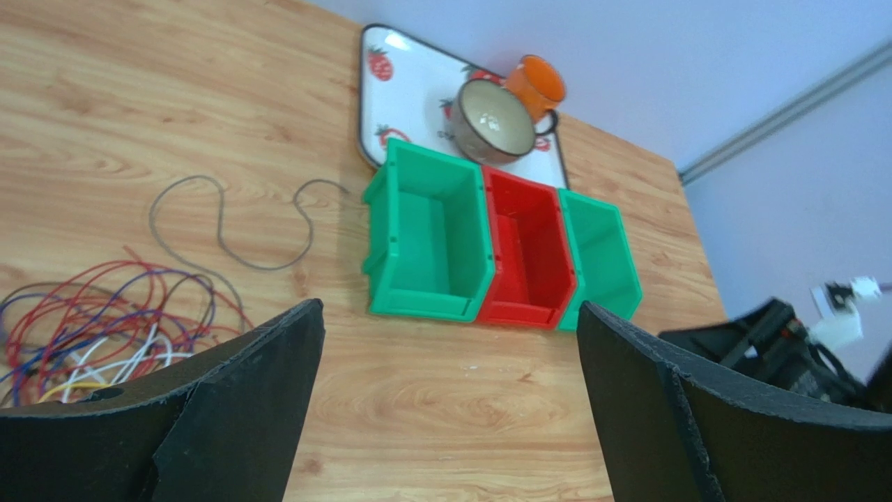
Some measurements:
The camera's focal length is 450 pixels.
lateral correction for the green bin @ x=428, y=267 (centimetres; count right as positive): -2.9
